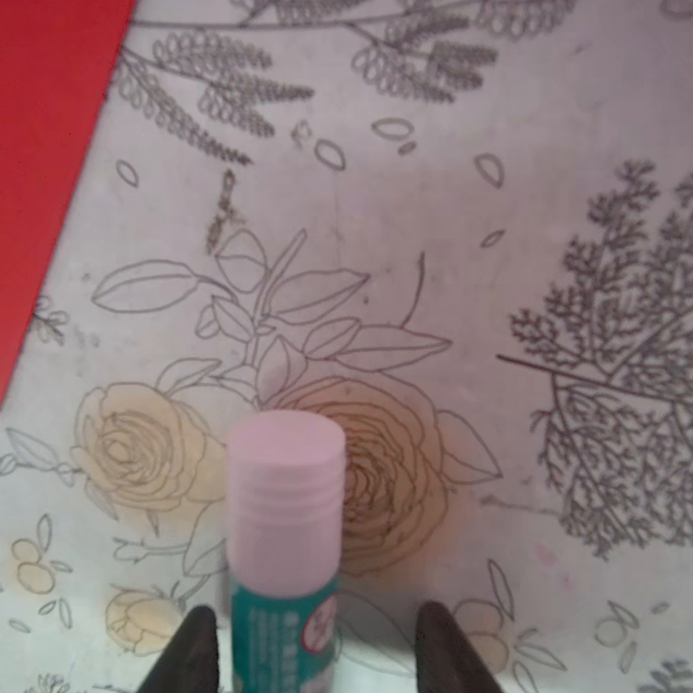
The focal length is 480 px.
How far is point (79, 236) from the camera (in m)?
0.086
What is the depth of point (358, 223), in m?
0.080
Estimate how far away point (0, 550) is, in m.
0.105
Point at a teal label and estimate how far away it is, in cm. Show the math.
Position in the image: (282, 631)
Edge pixels: (234, 690), (329, 690)
Apparent size = 329 - 234 = 95 px
Actual size ≈ 1.7 cm
Distance from the camera = focal length × actual size / apparent size = 480 × 1.7 / 95 = 8.6 cm
